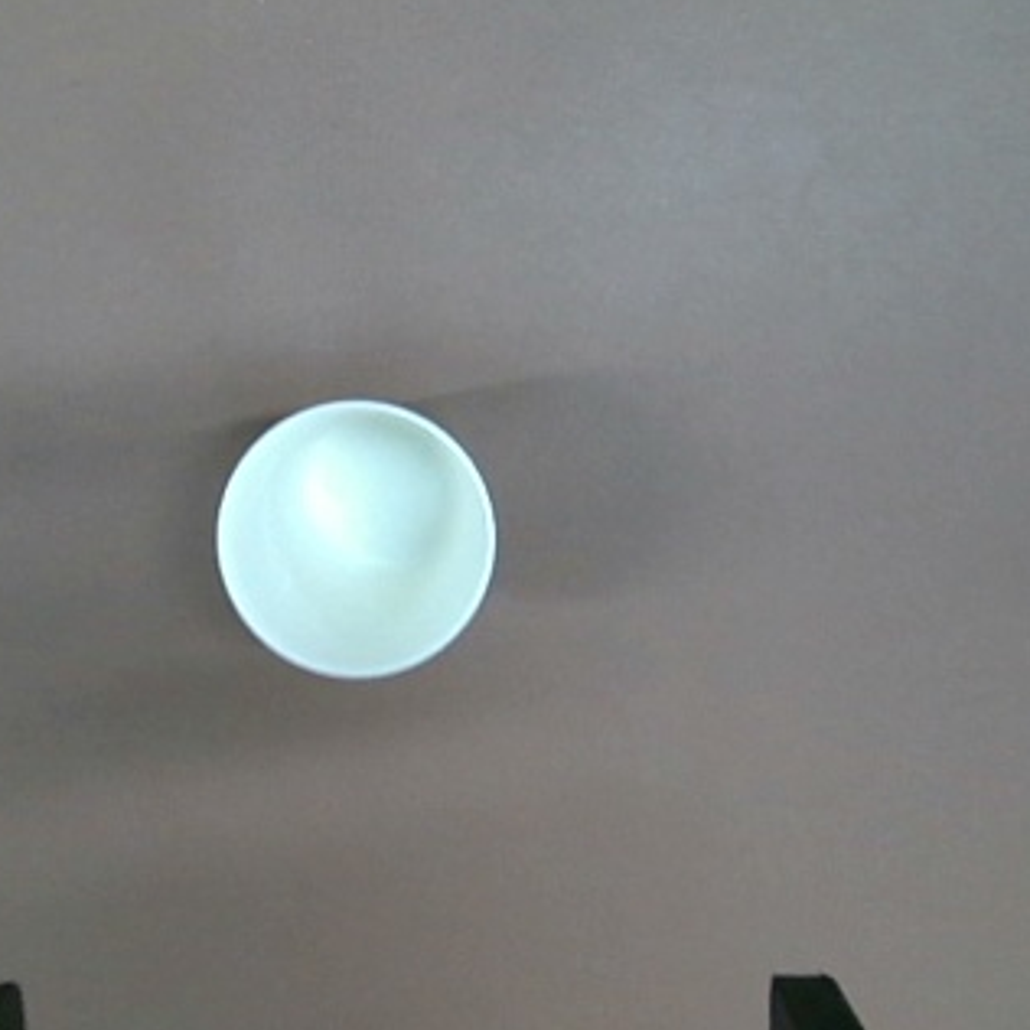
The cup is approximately 2.9 in in width.
